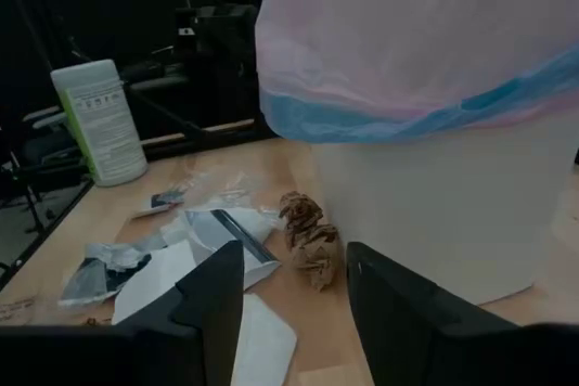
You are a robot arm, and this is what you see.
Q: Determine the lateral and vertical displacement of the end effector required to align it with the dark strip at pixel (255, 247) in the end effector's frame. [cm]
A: To line the gripper up with the dark strip at pixel (255, 247) in its own frame, it should move 1.7 cm left and 13.2 cm down.
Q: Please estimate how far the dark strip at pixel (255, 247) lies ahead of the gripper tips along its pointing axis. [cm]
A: Roughly 24.4 cm ahead of the tips.
